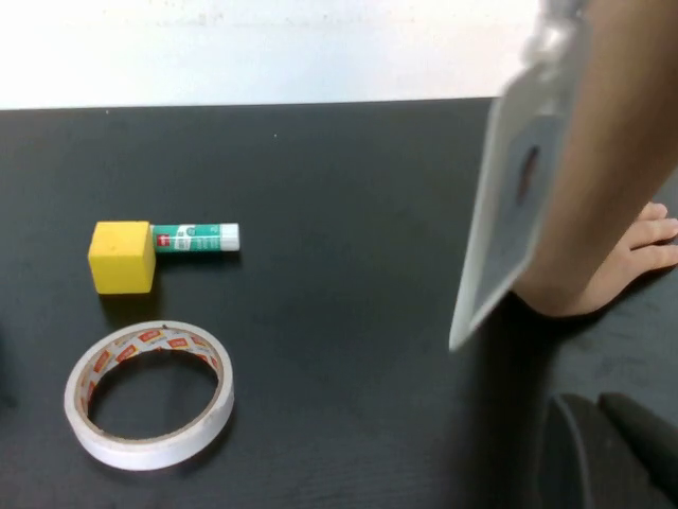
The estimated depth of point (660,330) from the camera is 18 inches.
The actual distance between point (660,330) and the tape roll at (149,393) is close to 14 inches.
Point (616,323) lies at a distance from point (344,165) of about 11 inches.
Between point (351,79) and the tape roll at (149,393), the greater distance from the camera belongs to point (351,79).
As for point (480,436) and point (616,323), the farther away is point (616,323).
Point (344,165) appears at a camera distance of 23 inches.
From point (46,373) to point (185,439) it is 5 inches.
